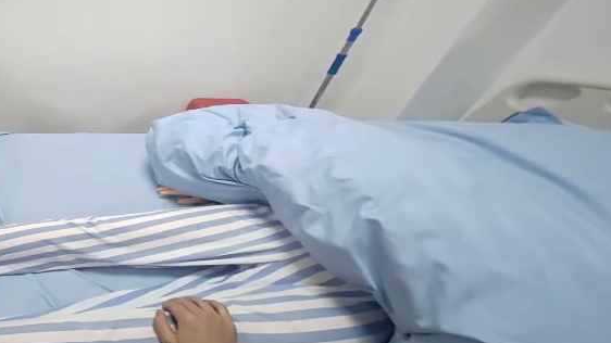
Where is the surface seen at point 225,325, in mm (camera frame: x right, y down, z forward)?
(-93, 257, 468)

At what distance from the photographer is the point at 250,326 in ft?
1.697

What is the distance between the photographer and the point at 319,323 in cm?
56.9

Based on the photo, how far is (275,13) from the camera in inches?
58.02

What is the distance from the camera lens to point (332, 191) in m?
0.583

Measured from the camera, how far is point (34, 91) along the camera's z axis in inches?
39.60

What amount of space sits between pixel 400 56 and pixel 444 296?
50.60 inches

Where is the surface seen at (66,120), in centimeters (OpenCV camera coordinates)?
(-86.8, -25.8, 112.5)

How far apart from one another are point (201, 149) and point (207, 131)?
2.12 inches

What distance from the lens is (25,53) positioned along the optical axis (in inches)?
35.40

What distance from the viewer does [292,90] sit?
5.949ft

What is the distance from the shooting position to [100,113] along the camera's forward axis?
47.06 inches

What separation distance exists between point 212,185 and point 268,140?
17.2 centimetres

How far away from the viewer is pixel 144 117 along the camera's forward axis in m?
1.350

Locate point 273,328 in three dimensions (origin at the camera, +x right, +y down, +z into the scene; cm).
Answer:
(-4.4, 27.7, 53.2)
